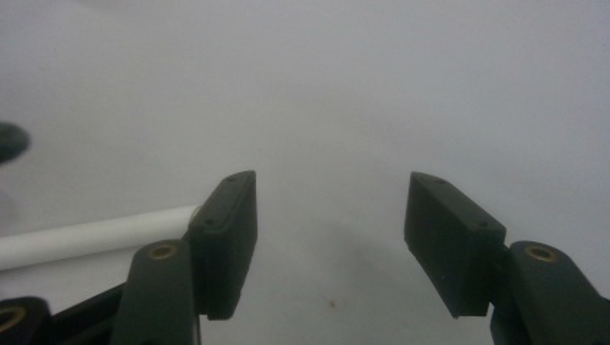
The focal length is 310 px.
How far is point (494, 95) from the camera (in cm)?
17.0
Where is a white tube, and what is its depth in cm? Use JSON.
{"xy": [36, 247], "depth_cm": 12.3}
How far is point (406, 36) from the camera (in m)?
0.193
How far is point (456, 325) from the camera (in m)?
0.117
